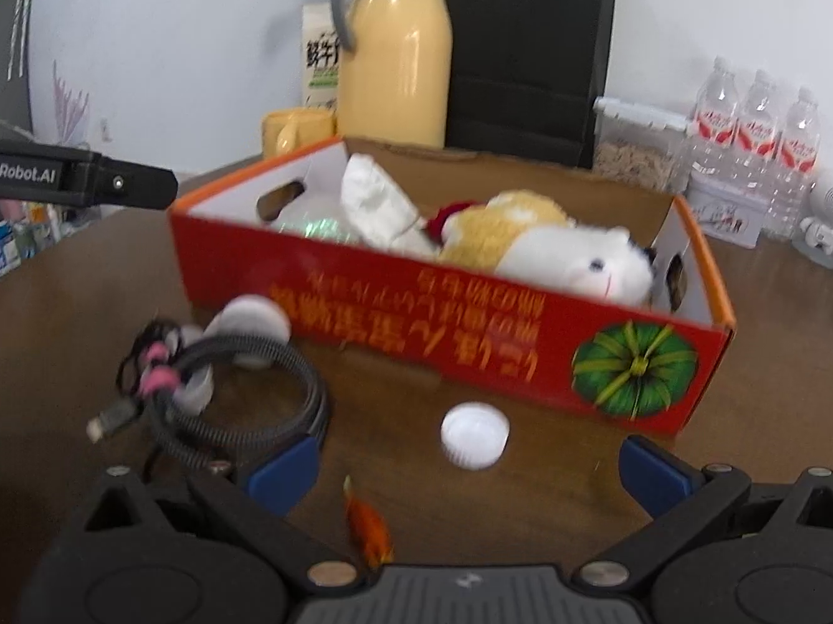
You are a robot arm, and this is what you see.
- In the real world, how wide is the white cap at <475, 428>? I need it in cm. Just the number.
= 3.0
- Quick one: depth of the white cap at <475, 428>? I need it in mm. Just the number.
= 207
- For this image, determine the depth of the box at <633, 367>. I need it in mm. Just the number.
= 206
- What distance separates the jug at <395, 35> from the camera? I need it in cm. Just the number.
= 43.6
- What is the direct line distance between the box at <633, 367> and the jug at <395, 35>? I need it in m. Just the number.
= 0.444
